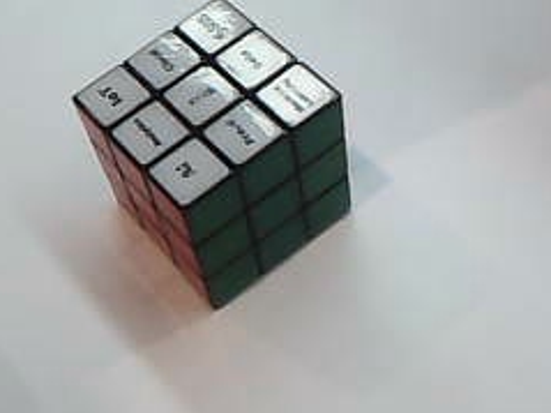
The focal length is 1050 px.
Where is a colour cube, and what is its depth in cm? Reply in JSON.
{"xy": [215, 130], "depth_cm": 29.2}
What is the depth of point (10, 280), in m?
0.34
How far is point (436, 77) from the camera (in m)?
0.36
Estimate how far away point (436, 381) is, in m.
0.30
